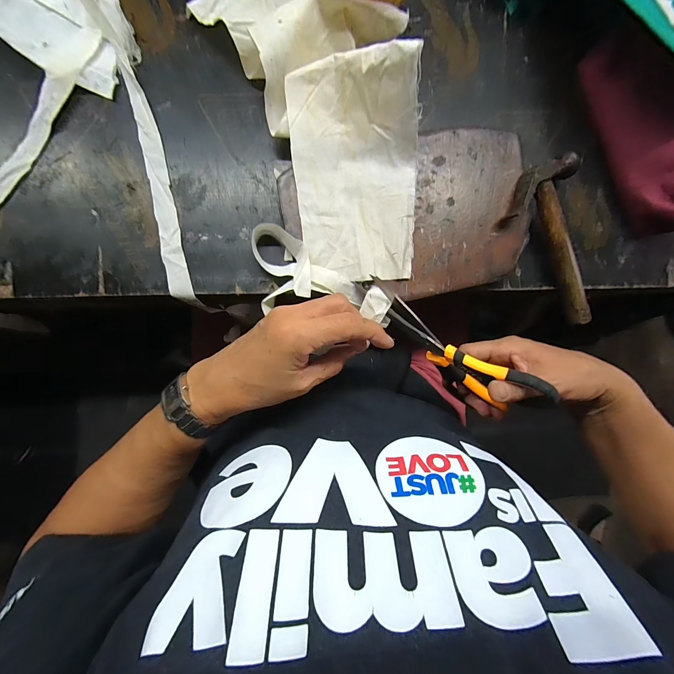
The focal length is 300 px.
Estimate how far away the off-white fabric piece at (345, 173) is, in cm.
28.1
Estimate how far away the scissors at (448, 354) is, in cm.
26.2
